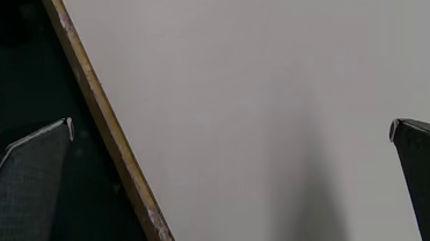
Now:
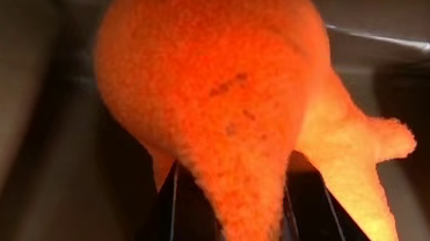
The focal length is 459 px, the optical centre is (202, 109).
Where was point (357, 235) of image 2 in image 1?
on the gripper
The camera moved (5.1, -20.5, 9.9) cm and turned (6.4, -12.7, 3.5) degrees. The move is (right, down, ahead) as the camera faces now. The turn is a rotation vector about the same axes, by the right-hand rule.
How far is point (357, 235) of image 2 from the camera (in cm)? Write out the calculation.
In image 1: it moves with the camera, so can't triangulate
Depth by eye ≈ 6.8 cm
